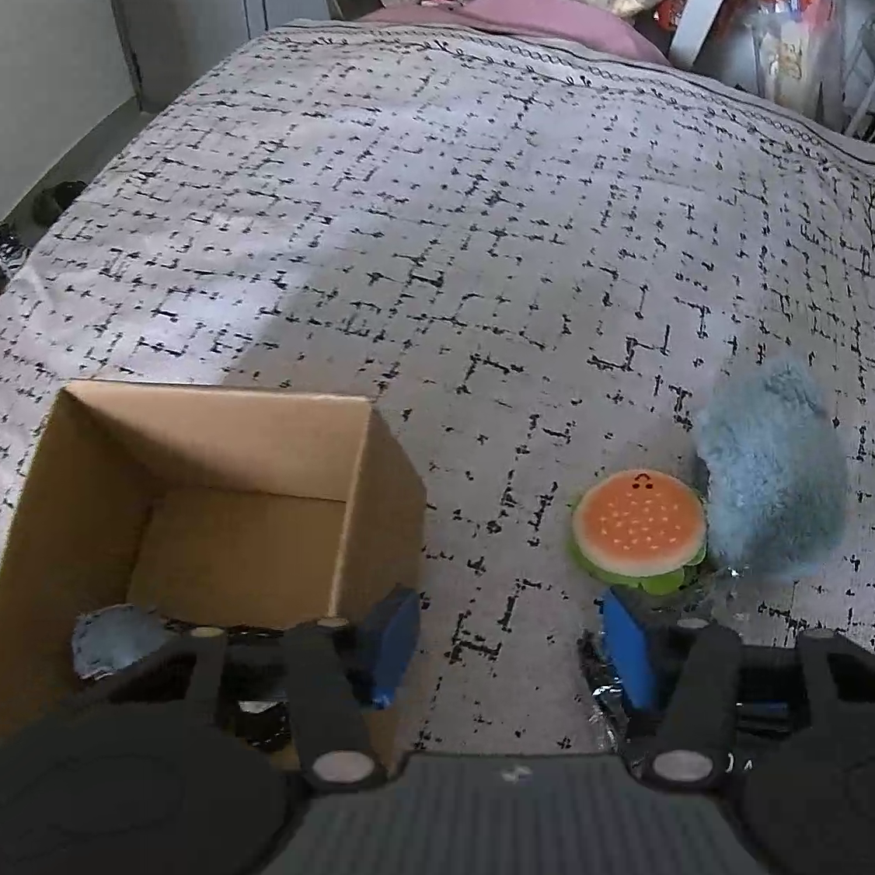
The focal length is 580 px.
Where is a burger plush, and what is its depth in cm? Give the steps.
Location: (637, 527)
Edges: (574, 511), (705, 546)
Size in the image = √((705 − 574)² + (546 − 511)²) = 136 px
True size ≈ 6.0 cm
Distance from the camera = focal length × true size / size in the image = 580 × 6.0 / 136 = 25.6 cm
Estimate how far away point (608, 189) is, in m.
0.390
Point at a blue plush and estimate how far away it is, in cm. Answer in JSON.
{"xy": [772, 476], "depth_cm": 21.2}
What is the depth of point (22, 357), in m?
0.296
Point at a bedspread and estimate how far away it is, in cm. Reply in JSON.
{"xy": [482, 213], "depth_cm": 37.1}
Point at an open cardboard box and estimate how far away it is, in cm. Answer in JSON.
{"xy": [208, 438], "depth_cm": 21.8}
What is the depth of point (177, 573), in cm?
24.7
